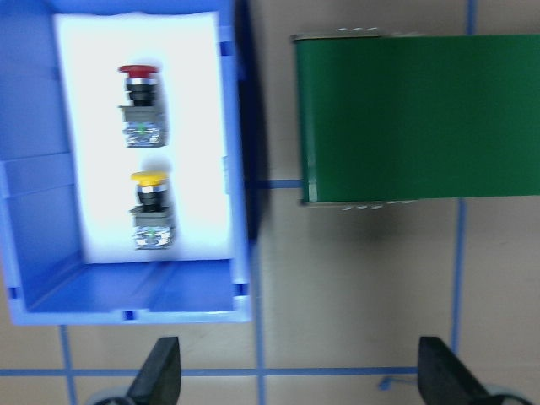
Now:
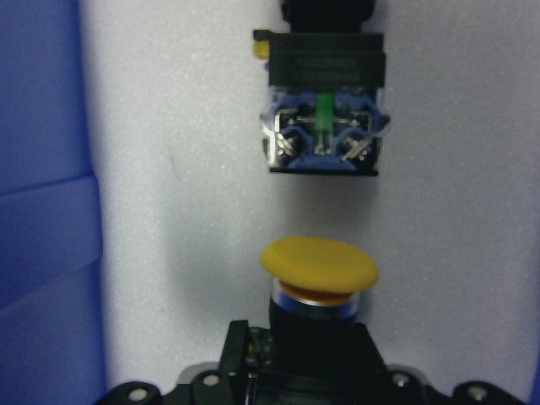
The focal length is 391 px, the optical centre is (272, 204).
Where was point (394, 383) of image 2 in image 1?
on the gripper
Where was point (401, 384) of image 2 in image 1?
on the gripper
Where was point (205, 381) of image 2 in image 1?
on the gripper
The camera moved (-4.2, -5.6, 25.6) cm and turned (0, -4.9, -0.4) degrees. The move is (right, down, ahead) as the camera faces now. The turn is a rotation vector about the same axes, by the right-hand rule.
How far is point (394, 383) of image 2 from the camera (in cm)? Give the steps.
Match in image 1: it moves with the camera, so can't triangulate
Estimated depth ≈ 11.9 cm
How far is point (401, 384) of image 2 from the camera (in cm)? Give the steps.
Match in image 1: it moves with the camera, so can't triangulate
Estimated depth ≈ 11.7 cm
